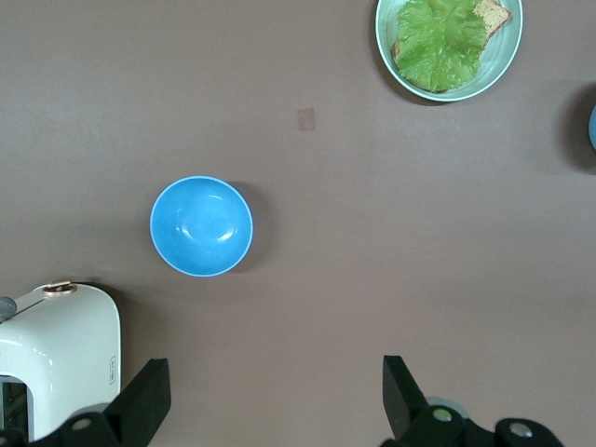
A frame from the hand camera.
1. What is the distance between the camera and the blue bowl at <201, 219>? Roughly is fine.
0.52 metres.
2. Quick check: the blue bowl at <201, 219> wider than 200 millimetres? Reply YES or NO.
NO.
